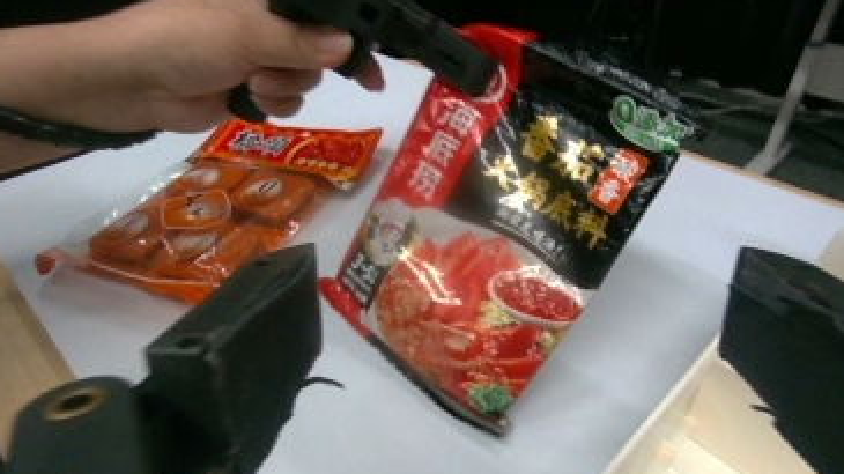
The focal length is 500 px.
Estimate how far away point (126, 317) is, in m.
0.35
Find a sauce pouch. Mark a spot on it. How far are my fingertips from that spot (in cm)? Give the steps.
Where the fingertips would meet: at (510, 278), depth ≈ 11.2 cm
Sauce pouch: at (530, 167), depth ≈ 26.8 cm
Forward = object depth − fingertip depth = 26.8 − 11.2 = 15.6 cm
Right of the fingertips ≈ 2.3 cm
Down from the fingertips ≈ -5.0 cm
Distance = √(forward² + right² + down²) = √(15.6² + 2.3² + (-5.0)²) = 16.5 cm
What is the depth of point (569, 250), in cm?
25.8
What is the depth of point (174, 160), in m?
0.51
